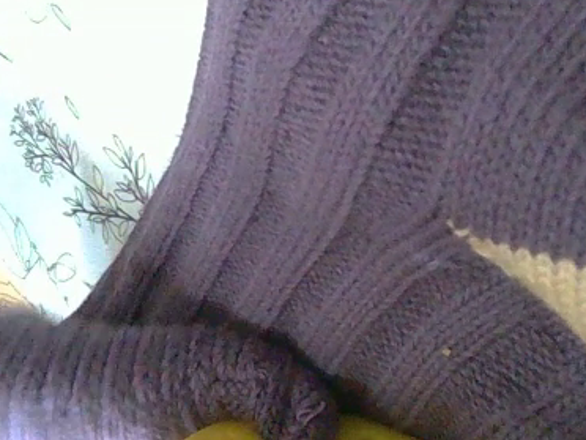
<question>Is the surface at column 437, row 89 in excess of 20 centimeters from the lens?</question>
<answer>no</answer>
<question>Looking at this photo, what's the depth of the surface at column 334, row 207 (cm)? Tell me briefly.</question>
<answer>Along the camera's viewing axis, the surface at column 334, row 207 is 7.9 centimeters out.</answer>
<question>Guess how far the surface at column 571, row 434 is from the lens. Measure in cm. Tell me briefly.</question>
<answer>In this image, the depth of the surface at column 571, row 434 is roughly 6.9 centimeters.</answer>
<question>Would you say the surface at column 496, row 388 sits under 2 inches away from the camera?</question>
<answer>no</answer>
